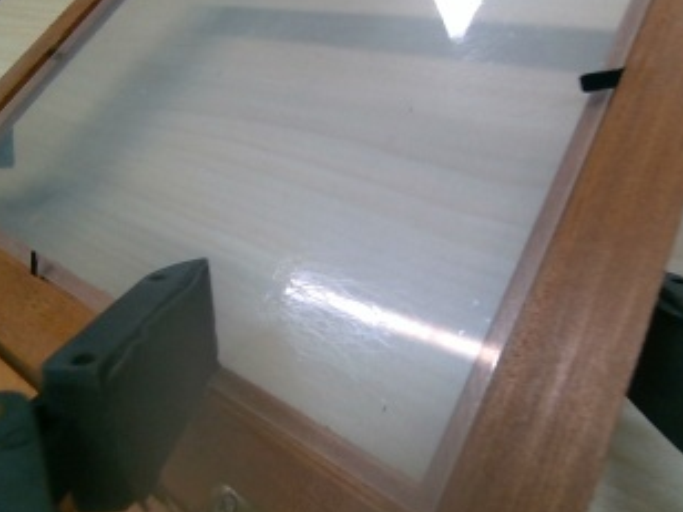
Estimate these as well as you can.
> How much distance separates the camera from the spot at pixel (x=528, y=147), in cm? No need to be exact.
16 centimeters
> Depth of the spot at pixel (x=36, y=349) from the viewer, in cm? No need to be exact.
11 centimeters
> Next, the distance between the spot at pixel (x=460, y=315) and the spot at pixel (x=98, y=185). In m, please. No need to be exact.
0.19 meters
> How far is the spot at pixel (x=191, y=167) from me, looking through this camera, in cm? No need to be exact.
22 centimeters
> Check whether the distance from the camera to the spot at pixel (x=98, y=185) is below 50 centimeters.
yes
